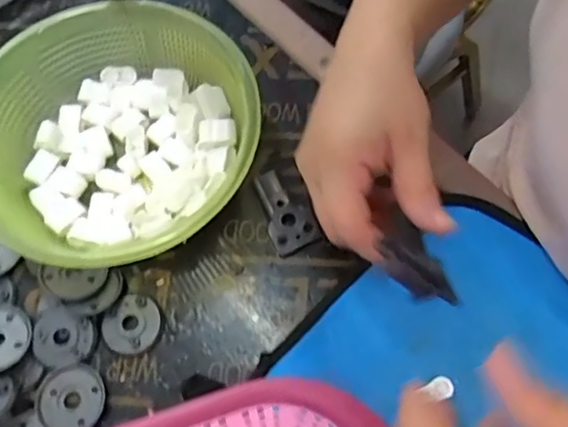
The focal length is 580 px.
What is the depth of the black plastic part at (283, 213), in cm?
40.5
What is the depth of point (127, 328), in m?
0.379
